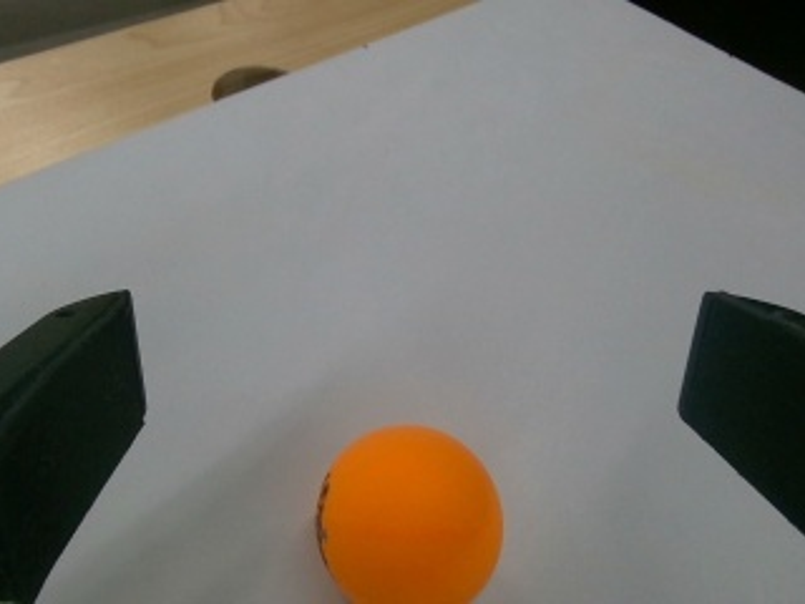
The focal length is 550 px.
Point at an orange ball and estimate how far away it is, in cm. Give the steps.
Location: (408, 517)
Endpoints: (318, 514), (501, 514)
Apparent span = 501 - 318 = 183 px
Actual span ≈ 3.8 cm
Depth = focal length · actual span / apparent span = 550 · 3.8 / 183 = 11.4 cm
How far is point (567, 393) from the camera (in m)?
0.168
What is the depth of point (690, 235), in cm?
22.2
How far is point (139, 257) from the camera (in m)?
0.175
